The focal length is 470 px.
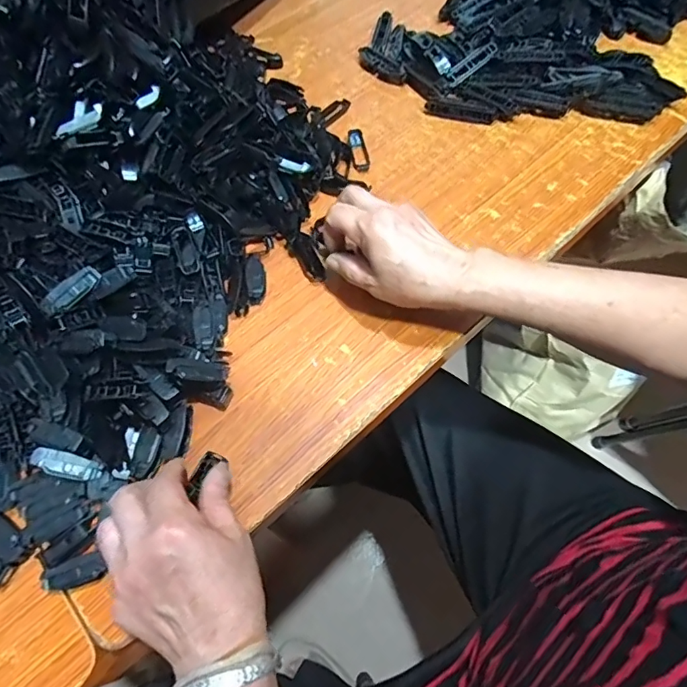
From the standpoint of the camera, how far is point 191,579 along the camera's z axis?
0.914 ft

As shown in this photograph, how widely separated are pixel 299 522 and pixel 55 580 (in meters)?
0.583

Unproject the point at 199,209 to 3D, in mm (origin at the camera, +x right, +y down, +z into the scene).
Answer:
(-133, -124, 440)

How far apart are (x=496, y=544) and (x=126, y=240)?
44.7cm

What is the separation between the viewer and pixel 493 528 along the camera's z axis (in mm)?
459

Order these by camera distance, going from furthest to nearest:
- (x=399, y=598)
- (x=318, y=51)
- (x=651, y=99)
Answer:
1. (x=399, y=598)
2. (x=318, y=51)
3. (x=651, y=99)

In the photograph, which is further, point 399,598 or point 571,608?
point 399,598

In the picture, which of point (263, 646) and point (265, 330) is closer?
point (263, 646)

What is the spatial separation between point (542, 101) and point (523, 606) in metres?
0.515

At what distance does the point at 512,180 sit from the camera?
503mm

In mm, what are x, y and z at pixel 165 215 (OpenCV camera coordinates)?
(-170, -122, 453)

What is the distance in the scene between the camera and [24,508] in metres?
0.358

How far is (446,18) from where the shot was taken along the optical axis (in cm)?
63.0

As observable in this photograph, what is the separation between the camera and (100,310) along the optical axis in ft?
1.317

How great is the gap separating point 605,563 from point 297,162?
1.450ft

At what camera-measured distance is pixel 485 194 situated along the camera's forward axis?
1.631 ft

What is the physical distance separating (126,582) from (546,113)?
0.597 meters

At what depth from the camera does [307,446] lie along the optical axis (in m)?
0.386

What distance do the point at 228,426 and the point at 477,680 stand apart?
28.5cm

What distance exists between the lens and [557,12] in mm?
568

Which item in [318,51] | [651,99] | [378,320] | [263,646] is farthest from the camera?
[318,51]

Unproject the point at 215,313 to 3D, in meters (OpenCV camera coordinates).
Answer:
(-0.113, -0.027, 0.421)

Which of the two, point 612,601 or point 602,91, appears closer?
point 612,601
